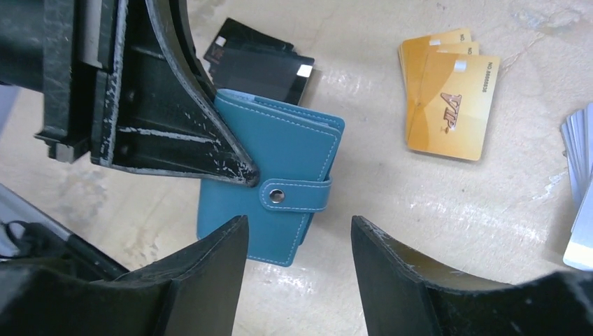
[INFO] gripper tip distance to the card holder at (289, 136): 57 mm
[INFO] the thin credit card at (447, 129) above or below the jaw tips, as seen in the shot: above
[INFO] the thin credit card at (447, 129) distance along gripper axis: 107 mm
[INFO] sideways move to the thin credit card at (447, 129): right by 118 mm
